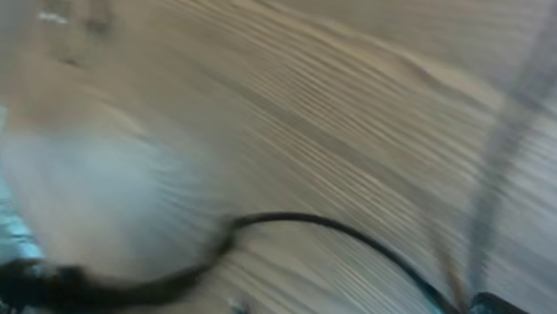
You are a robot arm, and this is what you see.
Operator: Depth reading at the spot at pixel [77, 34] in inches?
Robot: about 23.9 inches
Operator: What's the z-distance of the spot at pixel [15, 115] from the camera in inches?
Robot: about 28.9 inches
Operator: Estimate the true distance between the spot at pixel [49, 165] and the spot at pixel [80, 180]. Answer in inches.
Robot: about 3.7 inches
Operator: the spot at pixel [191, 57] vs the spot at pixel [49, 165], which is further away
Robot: the spot at pixel [49, 165]
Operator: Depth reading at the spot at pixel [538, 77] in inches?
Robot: about 10.1 inches
